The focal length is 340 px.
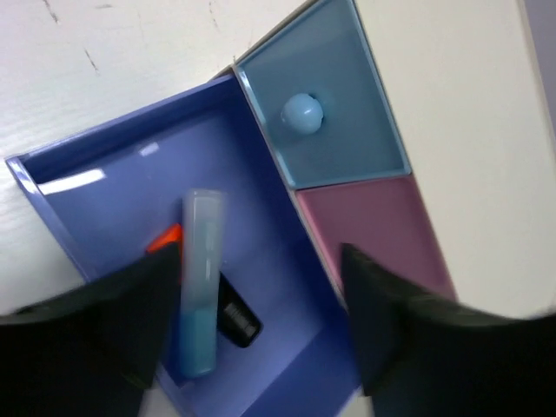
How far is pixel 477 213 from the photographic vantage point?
16.8 cm

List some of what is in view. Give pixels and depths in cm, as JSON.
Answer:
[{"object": "light-blue pen", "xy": [198, 295], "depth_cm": 21.4}, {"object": "open blue drawer", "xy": [104, 187], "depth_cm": 21.3}]

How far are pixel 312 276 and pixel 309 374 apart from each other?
8.1cm

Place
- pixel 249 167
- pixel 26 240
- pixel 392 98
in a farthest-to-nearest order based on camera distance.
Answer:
pixel 249 167, pixel 26 240, pixel 392 98

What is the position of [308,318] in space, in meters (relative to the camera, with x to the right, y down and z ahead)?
(0.033, 0.095, 0.304)

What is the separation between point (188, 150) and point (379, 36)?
15.8cm

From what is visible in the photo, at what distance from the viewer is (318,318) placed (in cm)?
30.9

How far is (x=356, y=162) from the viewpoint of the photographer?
15.4 cm

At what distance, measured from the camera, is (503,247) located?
0.185 metres

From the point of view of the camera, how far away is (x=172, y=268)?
0.440 feet

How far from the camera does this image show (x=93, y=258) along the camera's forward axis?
0.207m

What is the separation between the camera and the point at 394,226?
158 millimetres

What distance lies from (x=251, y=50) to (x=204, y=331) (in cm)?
16.5

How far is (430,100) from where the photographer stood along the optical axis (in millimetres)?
146

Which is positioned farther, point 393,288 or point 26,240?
point 26,240

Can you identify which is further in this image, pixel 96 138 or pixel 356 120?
pixel 96 138

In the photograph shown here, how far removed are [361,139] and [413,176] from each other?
2.7cm

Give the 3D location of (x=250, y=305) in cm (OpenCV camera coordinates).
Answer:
(-1.7, 7.4, 27.1)
